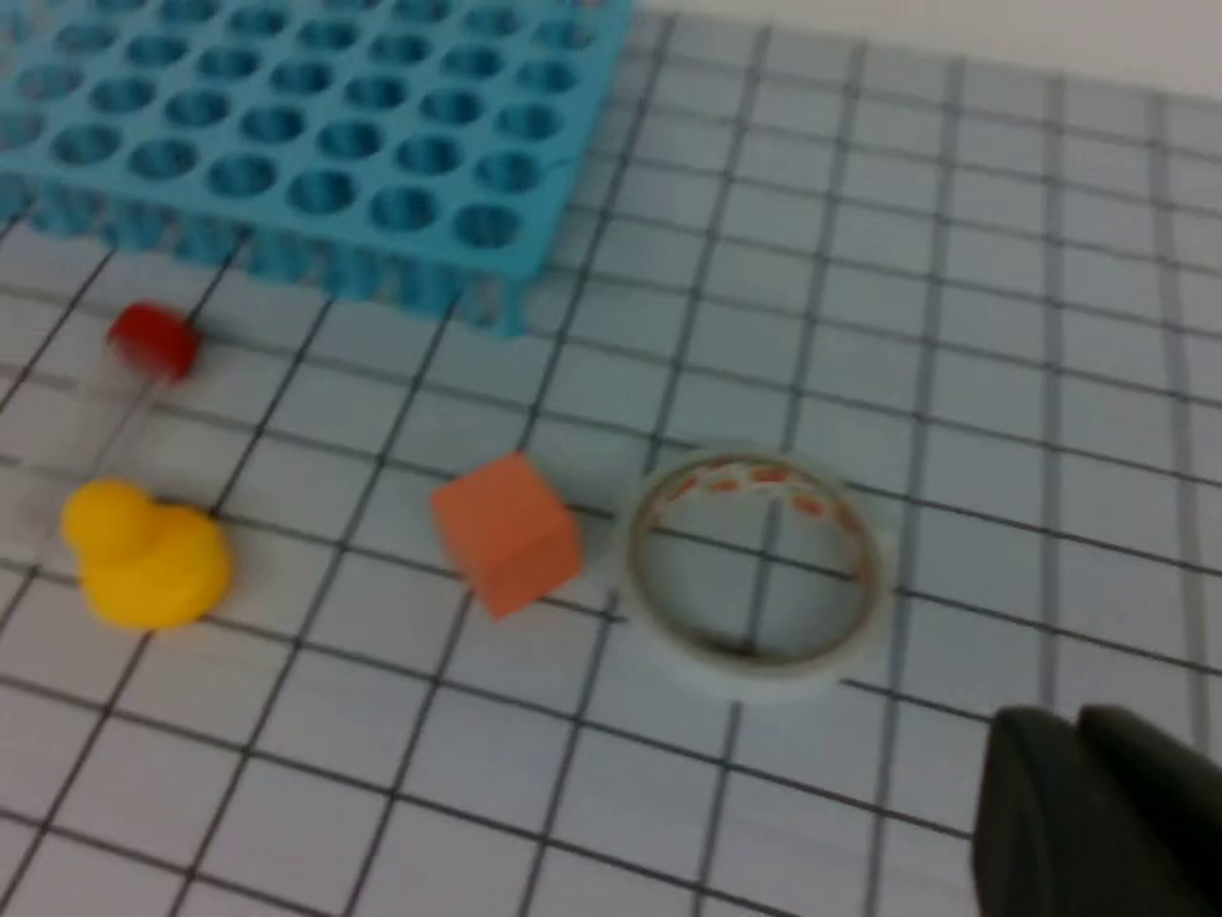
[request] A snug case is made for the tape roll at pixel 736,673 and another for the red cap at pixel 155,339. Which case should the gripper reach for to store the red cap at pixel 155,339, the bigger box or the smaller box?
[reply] The smaller box.
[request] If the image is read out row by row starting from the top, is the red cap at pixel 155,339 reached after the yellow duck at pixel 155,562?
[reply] No.
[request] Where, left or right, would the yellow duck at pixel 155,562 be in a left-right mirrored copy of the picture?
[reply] Right.
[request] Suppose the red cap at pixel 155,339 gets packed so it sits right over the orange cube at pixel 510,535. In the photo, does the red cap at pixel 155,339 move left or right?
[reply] Right.
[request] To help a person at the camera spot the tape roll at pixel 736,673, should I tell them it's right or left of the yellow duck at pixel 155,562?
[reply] Right.
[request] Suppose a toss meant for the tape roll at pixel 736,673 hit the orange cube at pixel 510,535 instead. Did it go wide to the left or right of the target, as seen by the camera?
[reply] Left.
